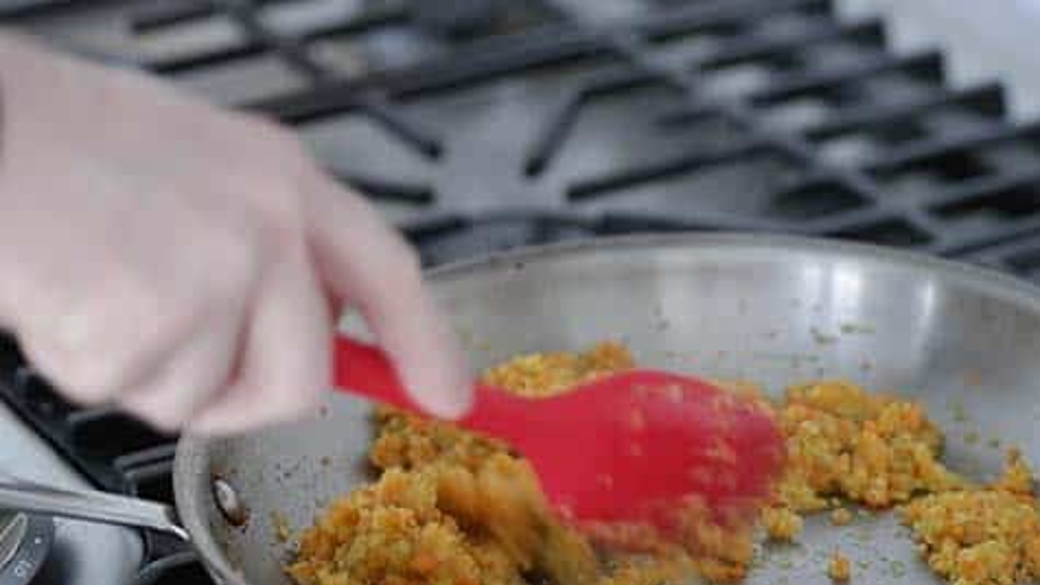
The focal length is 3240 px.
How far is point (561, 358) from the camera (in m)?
0.949
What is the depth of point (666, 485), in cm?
87.3
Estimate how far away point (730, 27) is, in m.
1.204
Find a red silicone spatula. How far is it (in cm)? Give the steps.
Position in the image: (611, 441)
Edge pixels: (336, 380), (778, 472)
Size in the image = sqrt((778 - 336)**2 + (472 - 380)**2) = 451 px
True size ~ 12.1 cm
Distance = focal length * true size / size in the image = 3240 * 12.1 / 451 = 86.9 cm
